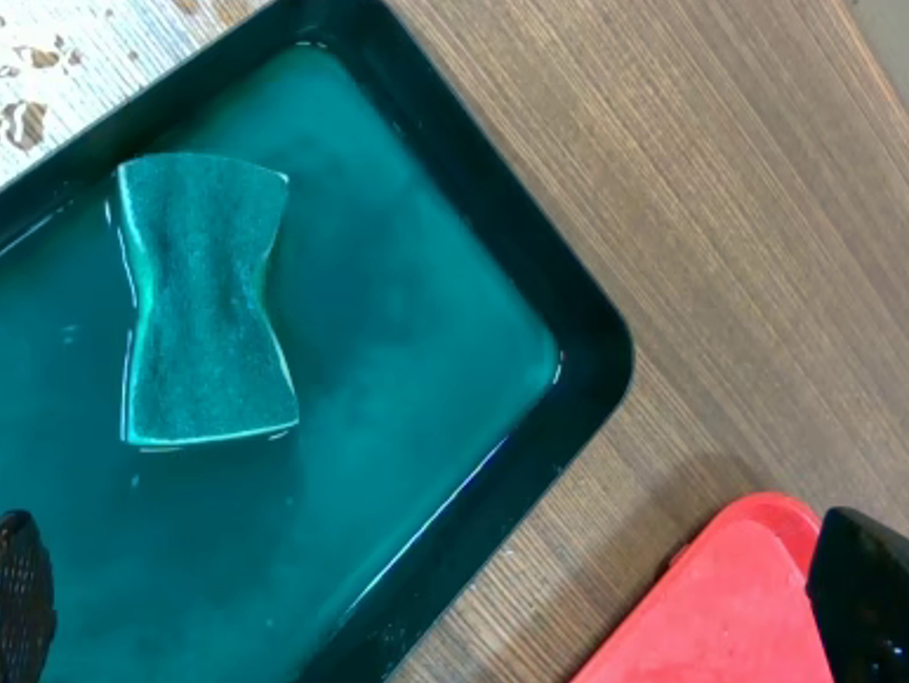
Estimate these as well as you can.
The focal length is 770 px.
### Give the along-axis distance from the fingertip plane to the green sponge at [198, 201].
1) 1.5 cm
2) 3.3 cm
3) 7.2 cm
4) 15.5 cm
4

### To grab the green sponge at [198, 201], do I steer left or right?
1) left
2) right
1

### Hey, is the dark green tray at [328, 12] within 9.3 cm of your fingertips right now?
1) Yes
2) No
2

